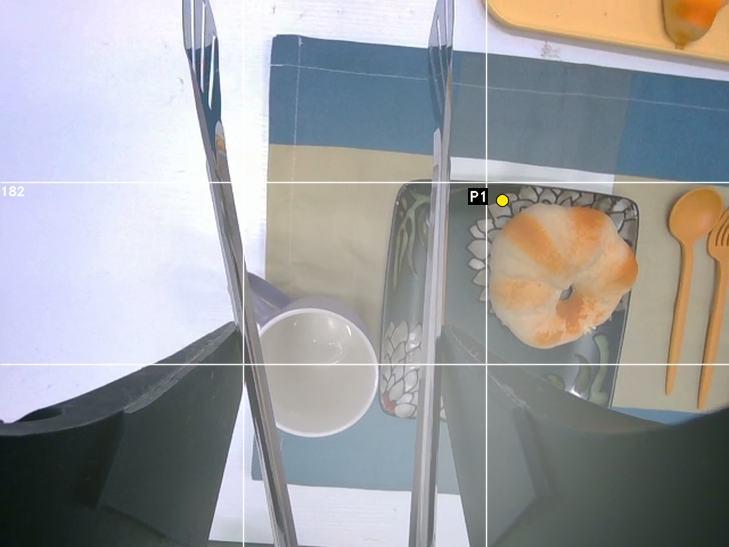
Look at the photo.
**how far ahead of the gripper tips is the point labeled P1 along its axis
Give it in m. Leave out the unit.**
0.187

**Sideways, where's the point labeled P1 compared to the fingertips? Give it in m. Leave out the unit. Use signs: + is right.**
0.115

